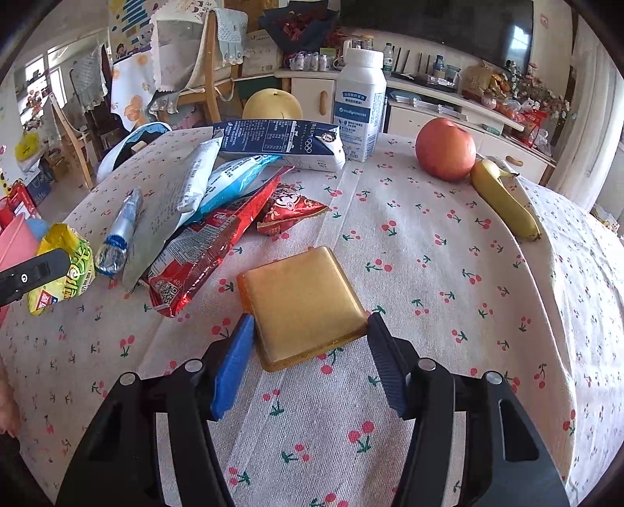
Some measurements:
Distance of the tabletop at x=449, y=281 relative to the spot at pixel x=334, y=355? (Unit: centimetres) 9.9
depth of the spot at pixel x=240, y=378
(Unit: centimetres) 8.8
Determine whether the gold square packet at x=300, y=304 or the tabletop at x=449, y=281 is closer to the camera. gold square packet
Compute the depth of the spot at pixel x=250, y=457 in camera coordinates. (Unit: centimetres) 8.5
